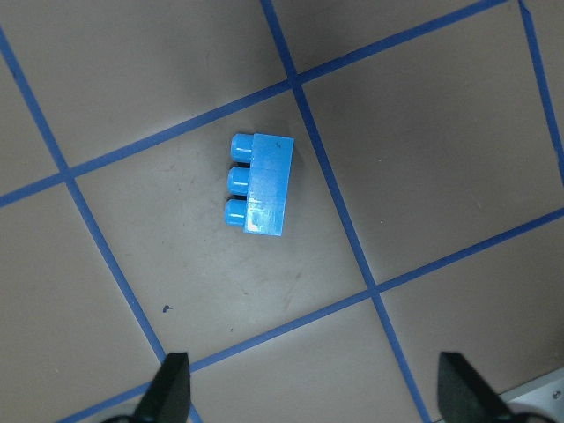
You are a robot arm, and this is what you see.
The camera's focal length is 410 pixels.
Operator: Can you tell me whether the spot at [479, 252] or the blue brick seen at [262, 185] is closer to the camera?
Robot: the blue brick seen at [262, 185]
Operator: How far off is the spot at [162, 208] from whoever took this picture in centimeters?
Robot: 42.8 cm
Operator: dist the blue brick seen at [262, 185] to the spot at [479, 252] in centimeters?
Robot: 26.3 cm
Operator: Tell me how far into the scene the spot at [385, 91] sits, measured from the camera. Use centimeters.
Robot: 41.6 cm
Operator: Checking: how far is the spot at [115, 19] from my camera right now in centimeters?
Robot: 38.0 cm
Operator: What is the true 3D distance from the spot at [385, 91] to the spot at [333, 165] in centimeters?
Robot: 9.0 cm
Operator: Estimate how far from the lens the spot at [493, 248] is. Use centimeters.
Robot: 46.8 cm
